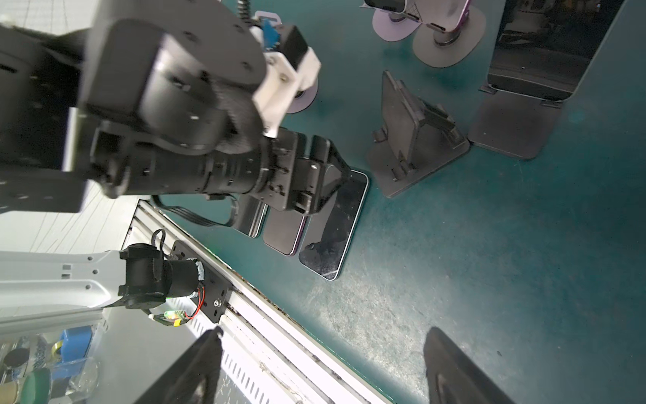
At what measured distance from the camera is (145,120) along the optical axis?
0.407 ft

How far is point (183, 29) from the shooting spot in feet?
0.347

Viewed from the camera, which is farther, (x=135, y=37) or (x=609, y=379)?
(x=609, y=379)

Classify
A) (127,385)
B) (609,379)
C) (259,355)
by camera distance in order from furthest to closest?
(127,385), (259,355), (609,379)

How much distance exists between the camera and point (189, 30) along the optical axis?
0.356 feet

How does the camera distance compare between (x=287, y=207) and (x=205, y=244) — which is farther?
(x=205, y=244)

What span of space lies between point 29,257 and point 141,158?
286 millimetres

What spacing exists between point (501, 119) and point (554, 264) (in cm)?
14.9

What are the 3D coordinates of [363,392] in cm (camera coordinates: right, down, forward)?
(5.0, 21.7, 31.6)

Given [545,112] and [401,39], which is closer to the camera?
[545,112]

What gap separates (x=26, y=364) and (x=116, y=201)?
0.490 metres

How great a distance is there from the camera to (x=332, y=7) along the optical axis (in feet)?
1.482

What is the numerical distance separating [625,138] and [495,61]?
0.450ft

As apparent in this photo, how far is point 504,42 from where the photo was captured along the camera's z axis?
8.72 inches

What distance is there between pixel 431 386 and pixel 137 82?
6.24 inches

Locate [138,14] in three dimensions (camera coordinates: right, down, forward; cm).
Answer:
(-6.9, -6.5, 9.3)

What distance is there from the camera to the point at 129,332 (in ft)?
1.934

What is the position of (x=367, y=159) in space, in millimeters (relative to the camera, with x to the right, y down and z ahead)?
(63, -56, 358)

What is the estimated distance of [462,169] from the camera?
0.300 metres

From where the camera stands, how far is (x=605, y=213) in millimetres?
234

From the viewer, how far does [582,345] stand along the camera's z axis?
228mm

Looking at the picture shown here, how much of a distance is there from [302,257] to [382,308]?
13.2 cm

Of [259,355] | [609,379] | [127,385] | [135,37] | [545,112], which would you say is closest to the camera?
[135,37]
